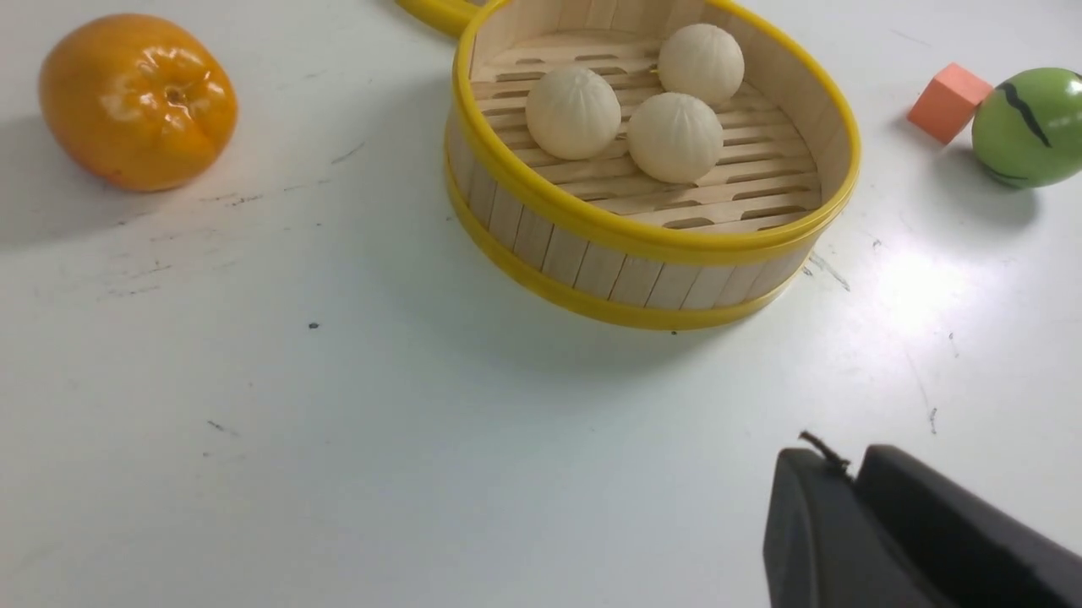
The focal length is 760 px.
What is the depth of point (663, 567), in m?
0.320
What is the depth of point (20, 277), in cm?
33.9
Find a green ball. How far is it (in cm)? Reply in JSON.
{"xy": [1027, 121], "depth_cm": 47.7}
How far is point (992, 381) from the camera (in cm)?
42.6
